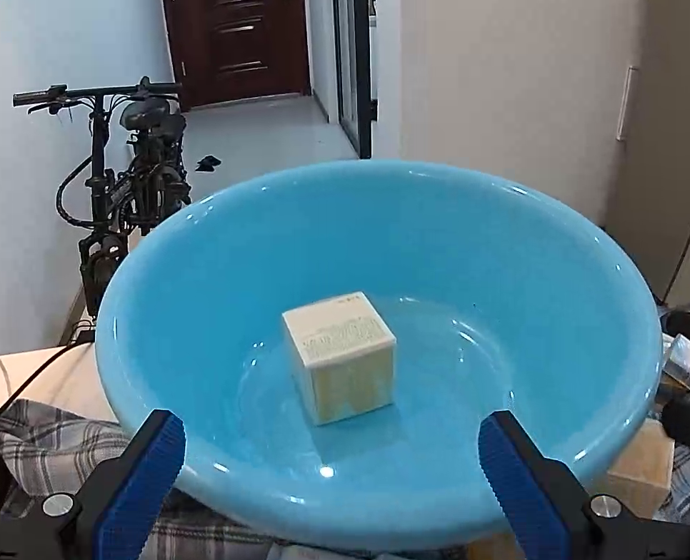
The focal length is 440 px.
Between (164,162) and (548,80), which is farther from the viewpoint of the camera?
(164,162)

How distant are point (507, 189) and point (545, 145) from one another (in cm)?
134.5

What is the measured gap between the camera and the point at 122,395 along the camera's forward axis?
0.152 m

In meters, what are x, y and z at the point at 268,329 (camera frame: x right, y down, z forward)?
(-0.058, 0.038, 0.332)

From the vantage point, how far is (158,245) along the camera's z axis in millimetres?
254

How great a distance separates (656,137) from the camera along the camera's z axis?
1242mm

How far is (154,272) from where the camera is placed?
0.241 metres

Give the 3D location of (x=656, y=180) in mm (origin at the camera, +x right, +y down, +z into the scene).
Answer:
(1156, -378, 1298)

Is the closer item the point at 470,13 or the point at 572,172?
the point at 470,13

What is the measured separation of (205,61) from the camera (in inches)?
132.30

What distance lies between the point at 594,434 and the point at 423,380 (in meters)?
0.178

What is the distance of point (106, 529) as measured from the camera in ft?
0.204

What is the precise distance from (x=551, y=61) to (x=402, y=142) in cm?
60.5

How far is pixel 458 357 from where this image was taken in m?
0.318

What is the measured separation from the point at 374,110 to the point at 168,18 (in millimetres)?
2228

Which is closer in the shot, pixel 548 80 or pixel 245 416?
pixel 245 416

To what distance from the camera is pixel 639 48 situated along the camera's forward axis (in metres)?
1.185

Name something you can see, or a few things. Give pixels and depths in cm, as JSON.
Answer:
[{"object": "blue plastic basin", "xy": [547, 272], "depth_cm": 28.0}]
